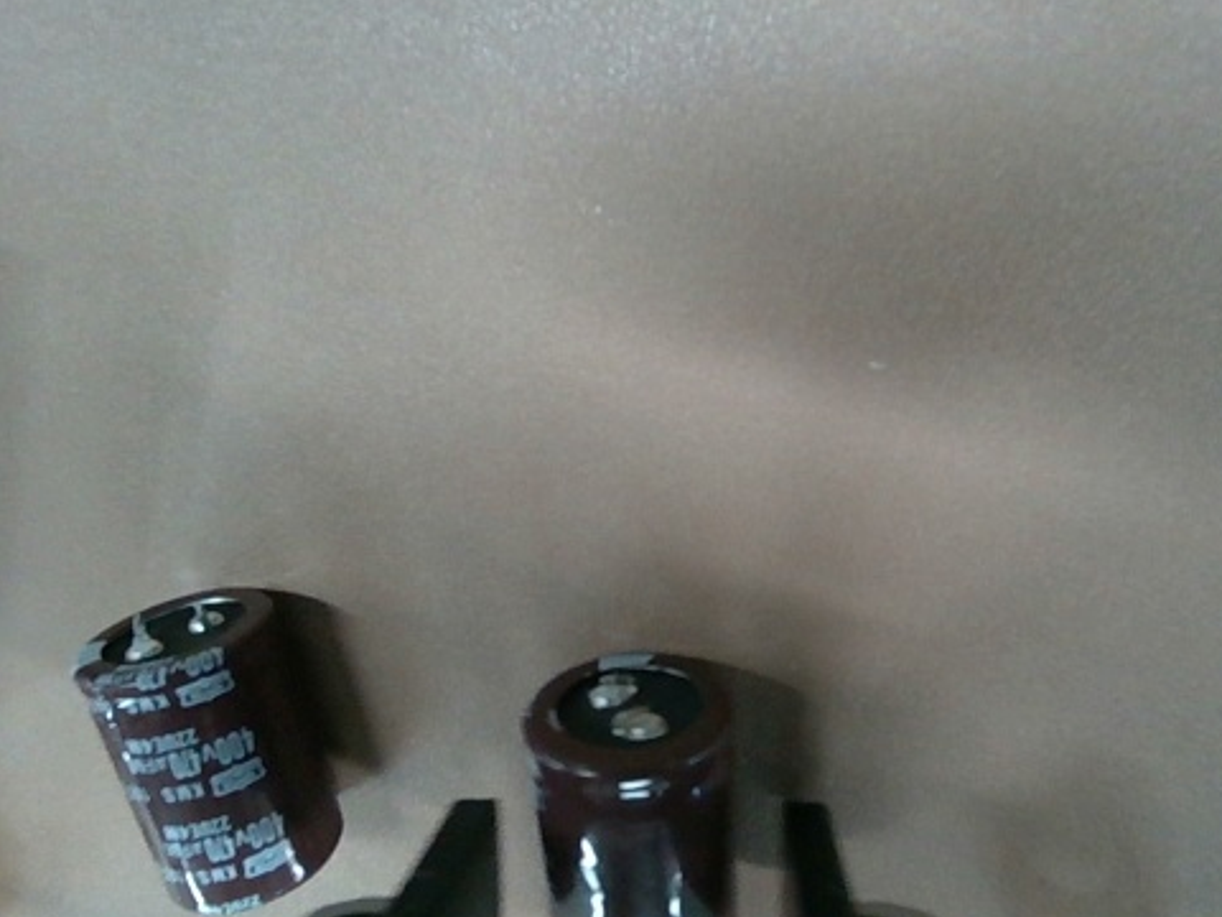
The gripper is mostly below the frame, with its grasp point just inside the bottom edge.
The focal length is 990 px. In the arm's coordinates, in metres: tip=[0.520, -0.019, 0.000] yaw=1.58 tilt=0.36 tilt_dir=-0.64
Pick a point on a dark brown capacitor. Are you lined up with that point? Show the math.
Dark brown capacitor: at (632, 877)
Where the gripper would land: (636, 888)
Error right in the picture ~ 0.007 m
Error up in the picture ~ 0.024 m
Picture right, in the arm's axes = (cos(yaw), sin(yaw)) = (cos(1.58), sin(1.58)) = (-0.009, 1.000)
Picture up, in the arm's axes = (-sin(yaw), cos(yaw)) = (-1.000, -0.009)
Move = error right * picture right + error up * picture up = 0.007 * (-0.009, 1.000) + 0.024 * (-1.000, -0.009) = (-0.024, 0.007) m
Target = tip + move = (0.520, -0.019) + (-0.024, 0.007) = (0.496, -0.012) m
Length of the move = sqrt((-0.024)**2 + 0.007**2) = 0.025 m
Lined up (within 0.02 m)? 0.025 >= 0.02, so no
